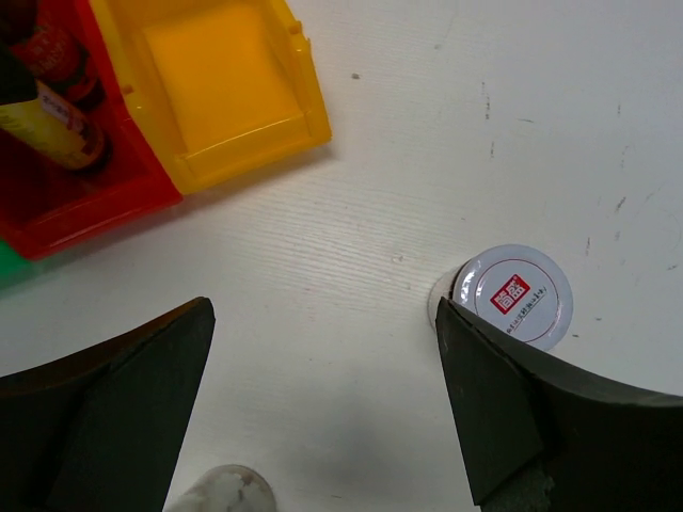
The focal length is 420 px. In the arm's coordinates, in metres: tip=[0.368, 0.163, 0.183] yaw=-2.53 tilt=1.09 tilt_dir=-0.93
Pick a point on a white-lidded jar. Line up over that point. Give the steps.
White-lidded jar: at (510, 285)
Going straight down, the gripper lands at: (344, 330)
Error right in the image ≈ 0.092 m
Error up in the image ≈ 0.020 m
Image right, in the arm's axes = (cos(yaw), sin(yaw)) = (cos(-2.53), sin(-2.53)) = (-0.819, -0.574)
Image up, in the arm's axes = (-sin(yaw), cos(yaw)) = (0.574, -0.819)
Move = error right * image right + error up * image up = 0.092 * (-0.819, -0.574) + 0.020 * (0.574, -0.819) = (-0.064, -0.069) m
Target = tip + move = (0.368, 0.163) + (-0.064, -0.069) = (0.304, 0.094) m
Distance to move = sqrt((-0.064)^2 + (-0.069)^2) = 0.094 m
Already lined up (within 0.02 m)? 0.094 >= 0.02, so no
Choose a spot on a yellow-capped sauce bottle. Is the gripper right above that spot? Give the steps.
Yellow-capped sauce bottle: at (36, 114)
Going straight down, the gripper lands at: (344, 330)
Error right in the image ≈ -0.192 m
Error up in the image ≈ 0.129 m
Image right, in the arm's axes = (cos(yaw), sin(yaw)) = (cos(-2.53), sin(-2.53)) = (-0.819, -0.574)
Image up, in the arm's axes = (-sin(yaw), cos(yaw)) = (0.574, -0.819)
Move = error right * image right + error up * image up = -0.192 * (-0.819, -0.574) + 0.129 * (0.574, -0.819) = (0.231, 0.005) m
Target = tip + move = (0.368, 0.163) + (0.231, 0.005) = (0.599, 0.168) m
Distance to move = sqrt(0.231^2 + 0.005^2) = 0.231 m
Lined up (within 0.02 m)? 0.231 >= 0.02, so no
